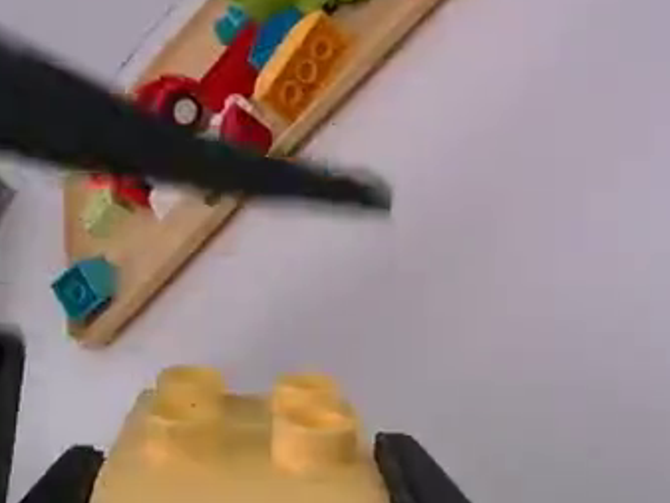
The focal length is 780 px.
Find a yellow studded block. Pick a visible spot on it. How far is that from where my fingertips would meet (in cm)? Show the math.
Where the fingertips would meet: pixel (244, 483), depth ≈ 9.5 cm
Yellow studded block: pixel (305, 60), depth ≈ 45.2 cm
Forward = object depth − fingertip depth = 45.2 − 9.5 = 35.7 cm
Right of the fingertips ≈ 3.8 cm
Down from the fingertips ≈ -11.4 cm
Distance = √(forward² + right² + down²) = √(35.7² + 3.8² + (-11.4)²) = 37.7 cm
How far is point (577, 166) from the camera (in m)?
0.295
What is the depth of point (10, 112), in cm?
10.0
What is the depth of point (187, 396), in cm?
9.7
